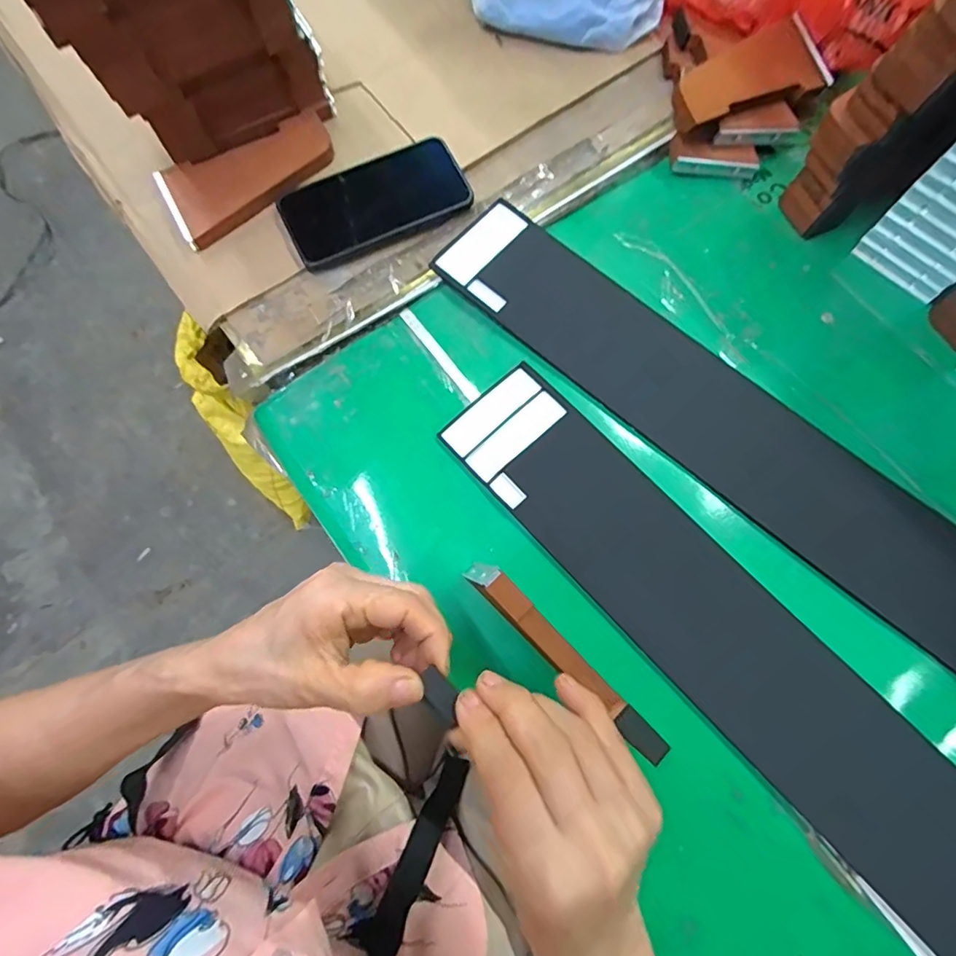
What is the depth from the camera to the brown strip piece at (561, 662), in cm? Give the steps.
Opposite edges: (475, 565), (662, 759)
Actual size across the line of sight ≈ 16.4 cm
Size in the image = sqrt((662 - 475)^2 + (759 - 565)^2) = 269 px
Focal length ≈ 530 px
Depth = focal length * actual size / size in the image = 530 * 16.4 / 269 = 32.3 cm
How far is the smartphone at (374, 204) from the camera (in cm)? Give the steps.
Opposite edges: (290, 238), (460, 170)
Actual size across the line of sight ≈ 16.1 cm
Size in the image = sqrt((460 - 290)^2 + (238 - 170)^2) = 183 px
Depth = focal length * actual size / size in the image = 530 * 16.1 / 183 = 46.6 cm
